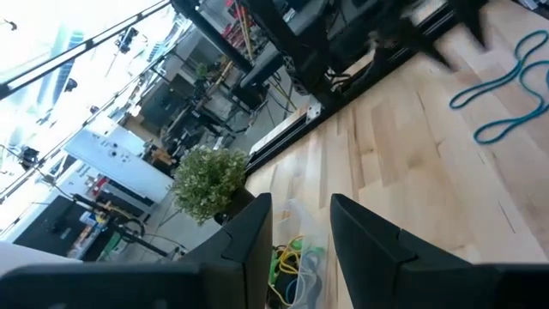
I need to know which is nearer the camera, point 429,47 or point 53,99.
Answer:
Closer: point 429,47
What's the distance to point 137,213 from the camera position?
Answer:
Point 137,213 sits about 4.85 metres away.
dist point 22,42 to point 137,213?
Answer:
That's roughly 2.89 metres.
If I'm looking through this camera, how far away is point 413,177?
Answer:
Estimated at 0.38 metres.
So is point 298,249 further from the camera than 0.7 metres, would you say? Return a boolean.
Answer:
false
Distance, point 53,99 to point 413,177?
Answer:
Around 5.37 metres.
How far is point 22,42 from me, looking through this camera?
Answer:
3.22 metres, roughly.
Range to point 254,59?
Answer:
Point 254,59 sits about 1.20 metres away.
